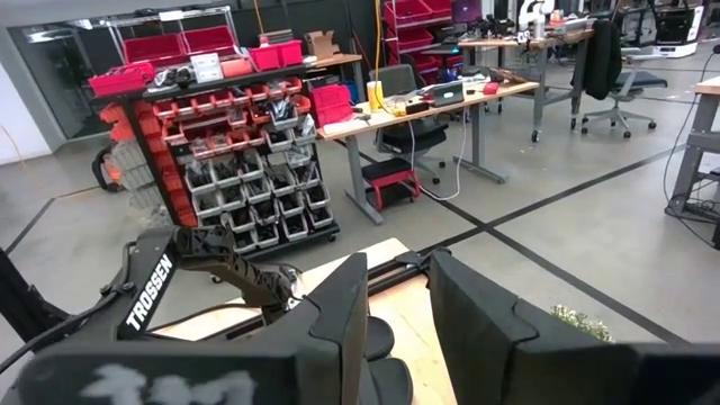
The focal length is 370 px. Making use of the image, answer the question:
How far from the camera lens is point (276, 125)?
2.19 m

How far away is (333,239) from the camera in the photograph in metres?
2.69

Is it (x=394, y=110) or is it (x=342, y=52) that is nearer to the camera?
(x=394, y=110)

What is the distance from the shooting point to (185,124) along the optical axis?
2.13m

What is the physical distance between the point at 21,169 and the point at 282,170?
5.31m

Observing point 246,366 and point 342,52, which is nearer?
point 246,366

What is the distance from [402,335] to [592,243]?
78.91 inches

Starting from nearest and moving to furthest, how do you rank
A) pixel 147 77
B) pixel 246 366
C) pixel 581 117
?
pixel 246 366 → pixel 147 77 → pixel 581 117

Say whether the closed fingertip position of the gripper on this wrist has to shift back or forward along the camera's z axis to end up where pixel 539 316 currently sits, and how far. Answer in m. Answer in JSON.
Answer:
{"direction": "back", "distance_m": 0.043}

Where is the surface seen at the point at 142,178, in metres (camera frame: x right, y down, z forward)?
(-1.502, -0.176, 2.472)

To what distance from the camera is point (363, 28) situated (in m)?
5.00

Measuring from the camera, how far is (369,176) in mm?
2856

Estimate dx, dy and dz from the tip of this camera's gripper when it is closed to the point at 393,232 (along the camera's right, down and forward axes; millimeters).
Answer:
(219, 187, 2545)

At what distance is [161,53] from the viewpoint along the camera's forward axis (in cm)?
391.2

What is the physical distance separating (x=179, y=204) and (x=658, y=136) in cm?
421.1

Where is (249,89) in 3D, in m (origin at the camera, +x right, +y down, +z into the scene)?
(-0.664, -0.676, 2.139)

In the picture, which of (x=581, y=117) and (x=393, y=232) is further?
(x=581, y=117)

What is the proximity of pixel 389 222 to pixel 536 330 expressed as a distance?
273.4cm

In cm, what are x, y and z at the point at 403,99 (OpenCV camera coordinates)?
(31.0, -77.8, 270.5)

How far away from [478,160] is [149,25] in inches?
151.54

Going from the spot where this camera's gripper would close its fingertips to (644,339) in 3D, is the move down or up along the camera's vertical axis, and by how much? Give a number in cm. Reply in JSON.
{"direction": "down", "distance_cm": 58.7}

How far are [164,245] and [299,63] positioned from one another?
78.38 inches

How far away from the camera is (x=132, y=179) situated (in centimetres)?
247.5

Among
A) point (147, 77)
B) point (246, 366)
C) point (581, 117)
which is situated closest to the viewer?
point (246, 366)

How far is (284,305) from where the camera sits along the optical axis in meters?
0.74

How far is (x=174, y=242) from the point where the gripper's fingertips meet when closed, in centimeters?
40.5

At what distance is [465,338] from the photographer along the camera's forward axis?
0.08m
